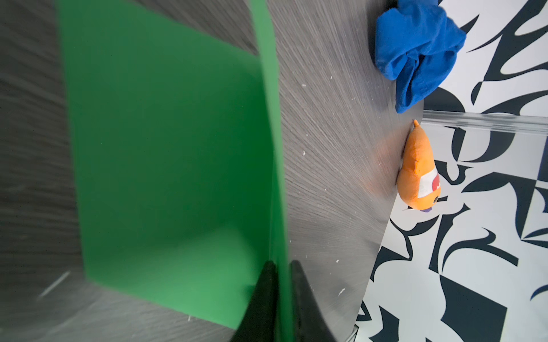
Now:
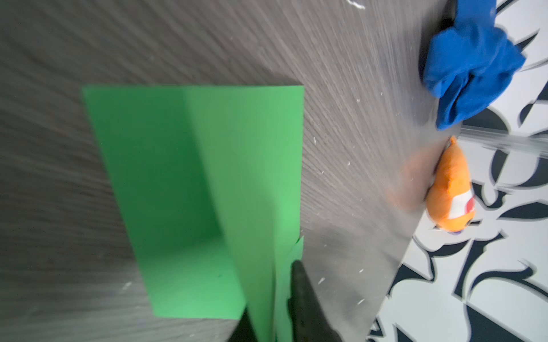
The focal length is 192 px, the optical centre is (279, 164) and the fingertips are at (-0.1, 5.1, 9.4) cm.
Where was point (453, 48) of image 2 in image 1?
[397, 28]
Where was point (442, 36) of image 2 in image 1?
[386, 16]
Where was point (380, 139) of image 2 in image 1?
[338, 125]
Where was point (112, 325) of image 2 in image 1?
out of view
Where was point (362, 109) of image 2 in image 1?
[311, 94]
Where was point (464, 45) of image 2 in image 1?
[407, 24]
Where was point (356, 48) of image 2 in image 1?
[292, 28]
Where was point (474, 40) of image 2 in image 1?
[416, 19]
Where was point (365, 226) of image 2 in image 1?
[336, 215]
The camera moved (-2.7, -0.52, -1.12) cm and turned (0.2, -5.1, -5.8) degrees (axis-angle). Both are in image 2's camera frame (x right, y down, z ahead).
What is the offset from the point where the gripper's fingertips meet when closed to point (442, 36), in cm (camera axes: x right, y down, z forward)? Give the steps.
Same point in image 1: (386, 16)
Lens distortion: small, but non-square pixels can throw off triangulation
Estimated depth: about 19.0 cm
Right of the camera: about 16.2 cm
Down from the camera: about -11.9 cm
From the fingertips = (right, down, depth) - fingertips = (16.2, -11.9, 19.0) - (-0.1, 5.1, 9.4) = (16.3, -17.0, 9.6) cm
Between the fingers? no
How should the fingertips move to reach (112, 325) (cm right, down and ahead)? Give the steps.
Same point in image 1: out of view, so can't triangulate
Estimated depth: about 8.3 cm
Right of the camera: about -7.2 cm
Down from the camera: about 6.5 cm
From the fingertips = (right, down, depth) - fingertips = (-7.2, 6.5, 8.3) - (-0.1, 5.1, 9.4) = (-7.1, 1.4, -1.1) cm
Between the fingers? no
